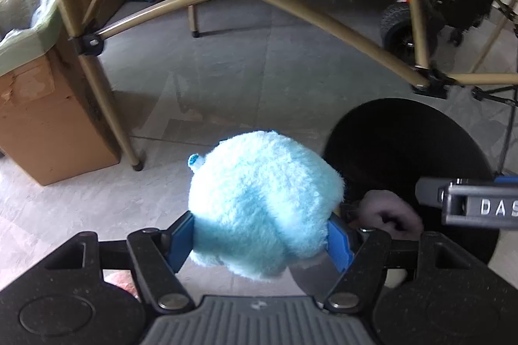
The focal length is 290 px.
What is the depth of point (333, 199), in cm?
13.7
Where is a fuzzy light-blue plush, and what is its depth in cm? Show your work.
Position in the image: (262, 196)
Opposite edges: (188, 205), (336, 205)
Apparent size = 336 − 188 = 148 px
Physical size ≈ 7.1 cm
Depth = focal length × physical size / apparent size = 290 × 7.1 / 148 = 13.9 cm
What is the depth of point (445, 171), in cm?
32.8
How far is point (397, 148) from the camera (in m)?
0.364
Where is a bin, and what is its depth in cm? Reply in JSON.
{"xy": [18, 82], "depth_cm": 28.1}
